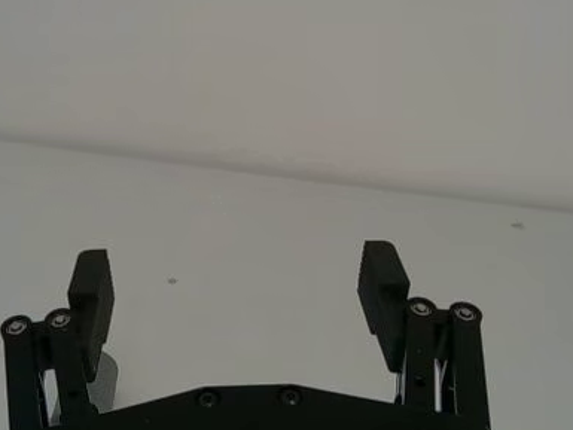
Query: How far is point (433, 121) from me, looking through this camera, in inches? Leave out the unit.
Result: 17.8
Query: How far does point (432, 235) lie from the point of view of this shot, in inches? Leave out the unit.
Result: 17.4
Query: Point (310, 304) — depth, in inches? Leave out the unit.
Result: 14.7
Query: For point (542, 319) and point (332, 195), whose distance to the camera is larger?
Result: point (332, 195)
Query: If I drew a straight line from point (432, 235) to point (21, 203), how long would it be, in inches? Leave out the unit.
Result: 12.2
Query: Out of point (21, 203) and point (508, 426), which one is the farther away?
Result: point (21, 203)
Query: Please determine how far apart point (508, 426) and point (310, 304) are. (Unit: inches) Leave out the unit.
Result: 4.9
